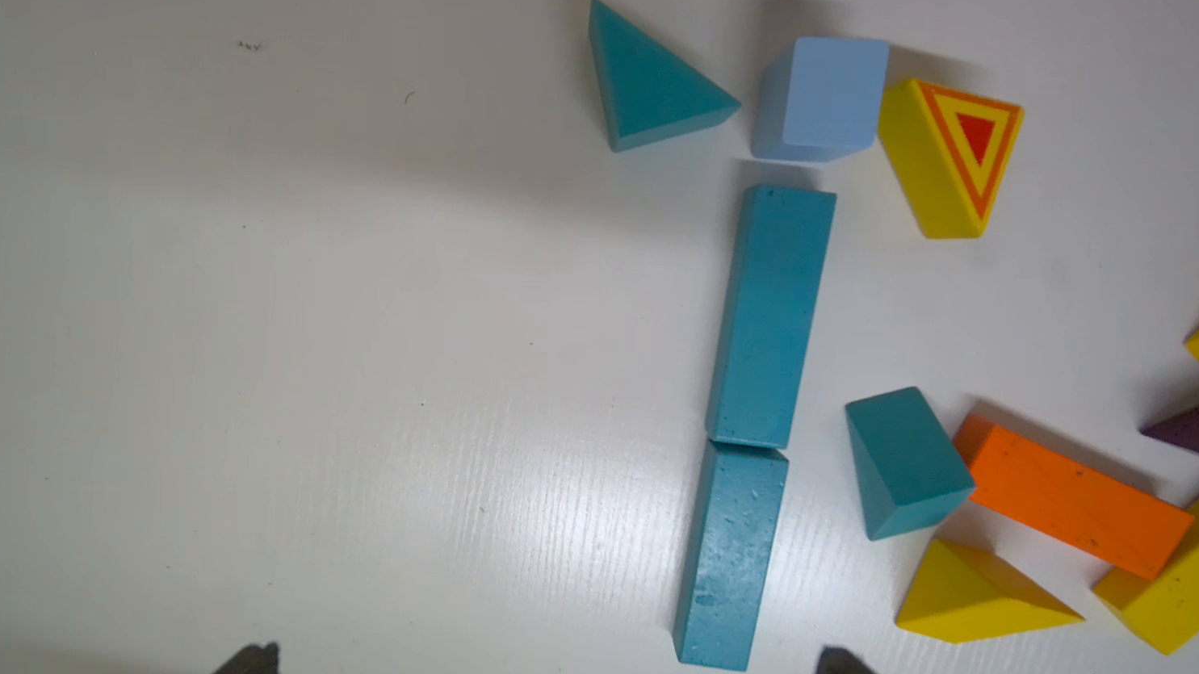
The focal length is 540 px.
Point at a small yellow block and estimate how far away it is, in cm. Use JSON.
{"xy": [975, 598], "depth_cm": 20.1}
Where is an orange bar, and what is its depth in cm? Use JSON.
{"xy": [1040, 487], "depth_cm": 20.8}
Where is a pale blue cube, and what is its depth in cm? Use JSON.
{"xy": [824, 83], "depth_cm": 17.0}
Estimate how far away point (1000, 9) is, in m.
0.190
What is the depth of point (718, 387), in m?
0.208
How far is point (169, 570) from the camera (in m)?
0.246
